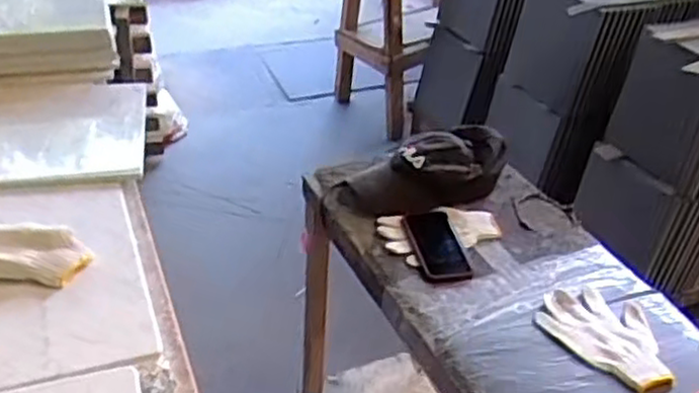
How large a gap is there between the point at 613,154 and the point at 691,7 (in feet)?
1.470

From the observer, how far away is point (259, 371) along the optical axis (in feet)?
5.976

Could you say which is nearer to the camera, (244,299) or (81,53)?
(81,53)

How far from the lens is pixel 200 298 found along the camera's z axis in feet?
6.898

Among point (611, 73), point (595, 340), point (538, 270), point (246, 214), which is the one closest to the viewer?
point (595, 340)

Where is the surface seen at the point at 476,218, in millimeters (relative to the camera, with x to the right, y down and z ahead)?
(205, 35, 1188)

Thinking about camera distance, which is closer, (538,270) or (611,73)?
(538,270)

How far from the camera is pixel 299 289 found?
2.251m

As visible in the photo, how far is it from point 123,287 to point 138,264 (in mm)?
49

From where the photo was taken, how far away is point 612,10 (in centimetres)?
193.5

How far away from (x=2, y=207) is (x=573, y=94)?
1.597 metres

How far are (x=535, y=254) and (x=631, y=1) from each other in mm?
1124

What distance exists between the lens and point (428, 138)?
1236mm

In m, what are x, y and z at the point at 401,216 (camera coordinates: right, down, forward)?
(0.082, 0.031, 1.169)

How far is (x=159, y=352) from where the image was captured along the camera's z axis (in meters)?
0.840

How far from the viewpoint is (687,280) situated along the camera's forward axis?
198.8 centimetres

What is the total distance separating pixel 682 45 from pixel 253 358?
1.271m

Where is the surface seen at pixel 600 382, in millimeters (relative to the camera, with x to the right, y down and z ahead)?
(307, 228, 899)

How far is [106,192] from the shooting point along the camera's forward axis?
1083mm

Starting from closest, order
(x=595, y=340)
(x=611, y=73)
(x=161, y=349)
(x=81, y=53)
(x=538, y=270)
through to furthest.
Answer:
(x=161, y=349) → (x=595, y=340) → (x=538, y=270) → (x=81, y=53) → (x=611, y=73)

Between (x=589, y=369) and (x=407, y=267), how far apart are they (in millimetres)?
292

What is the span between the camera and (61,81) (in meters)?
1.399

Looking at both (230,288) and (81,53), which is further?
(230,288)
